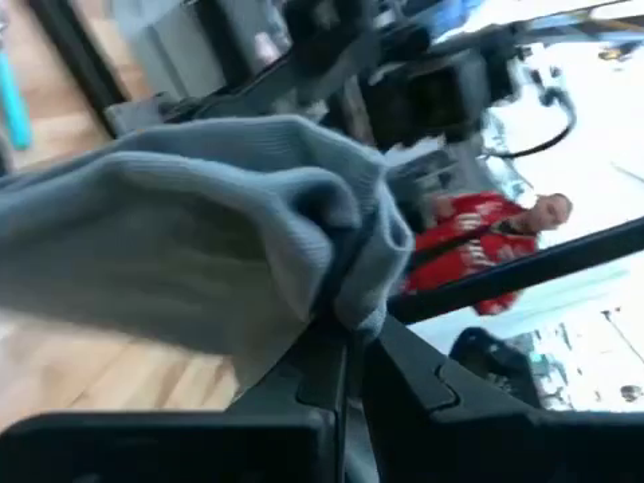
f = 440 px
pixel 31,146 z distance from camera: 21.6 inches
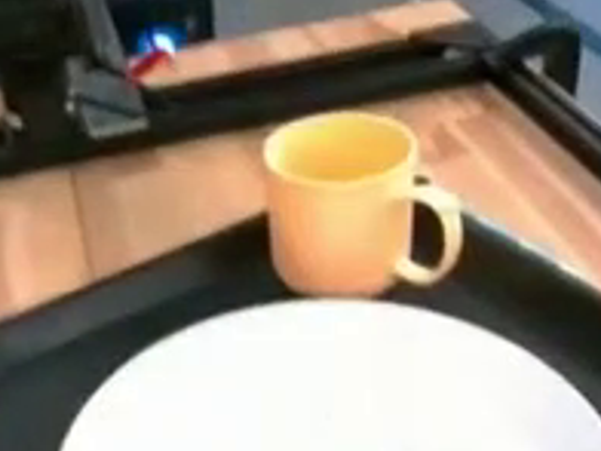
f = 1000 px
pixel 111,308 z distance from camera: 24.5 inches
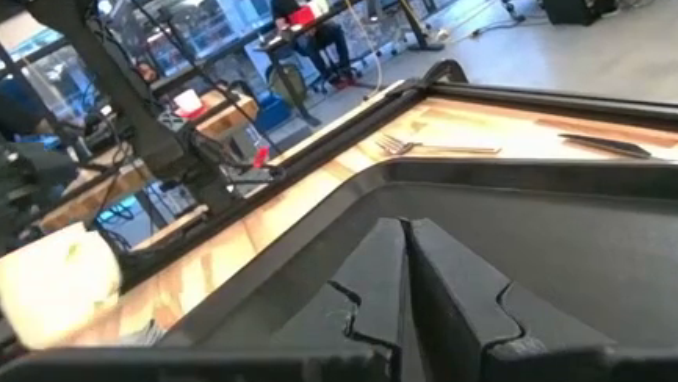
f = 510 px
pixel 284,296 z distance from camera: 19.9 inches
